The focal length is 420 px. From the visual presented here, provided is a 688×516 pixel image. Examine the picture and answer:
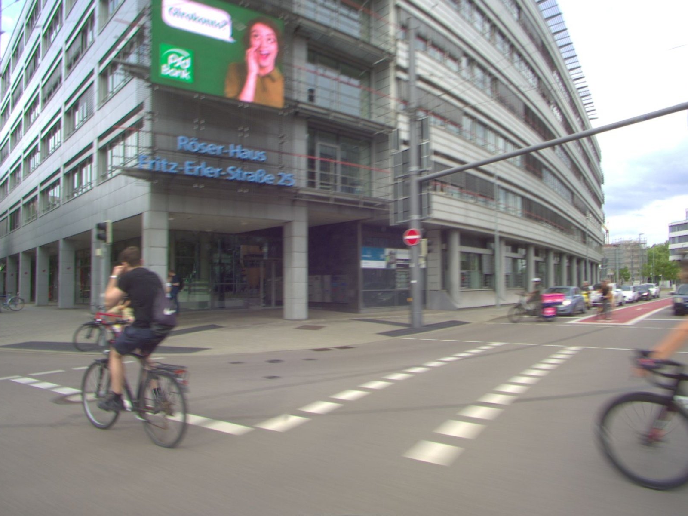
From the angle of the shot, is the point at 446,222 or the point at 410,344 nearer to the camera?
the point at 410,344

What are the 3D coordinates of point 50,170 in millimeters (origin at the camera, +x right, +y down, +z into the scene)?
(-17711, -5079, 25829)

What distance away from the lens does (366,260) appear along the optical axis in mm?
20650

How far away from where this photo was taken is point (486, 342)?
38.9ft

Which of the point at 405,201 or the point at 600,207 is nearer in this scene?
the point at 405,201

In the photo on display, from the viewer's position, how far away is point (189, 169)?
45.4 feet

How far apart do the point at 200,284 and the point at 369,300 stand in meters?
8.08

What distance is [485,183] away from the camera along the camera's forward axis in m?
24.9

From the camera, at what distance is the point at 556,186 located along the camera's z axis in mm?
36464

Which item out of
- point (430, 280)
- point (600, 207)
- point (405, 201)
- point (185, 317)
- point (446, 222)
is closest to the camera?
point (185, 317)

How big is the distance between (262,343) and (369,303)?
31.0ft

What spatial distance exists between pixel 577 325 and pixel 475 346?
7.60 metres

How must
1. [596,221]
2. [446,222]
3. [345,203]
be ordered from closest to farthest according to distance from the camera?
1. [345,203]
2. [446,222]
3. [596,221]

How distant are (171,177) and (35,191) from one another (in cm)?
2242

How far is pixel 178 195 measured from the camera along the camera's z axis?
14995 mm

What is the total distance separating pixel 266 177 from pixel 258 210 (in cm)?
130

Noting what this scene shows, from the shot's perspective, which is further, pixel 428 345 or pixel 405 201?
pixel 405 201

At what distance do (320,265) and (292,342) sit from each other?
10505 millimetres

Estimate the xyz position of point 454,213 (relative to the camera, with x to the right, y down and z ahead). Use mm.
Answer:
(5692, -2219, 21767)

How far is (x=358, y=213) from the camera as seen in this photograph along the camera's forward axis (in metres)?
19.4

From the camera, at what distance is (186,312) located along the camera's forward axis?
13.0ft

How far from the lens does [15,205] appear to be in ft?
115

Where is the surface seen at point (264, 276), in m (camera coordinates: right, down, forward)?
(-4.83, 1.07, 25.81)
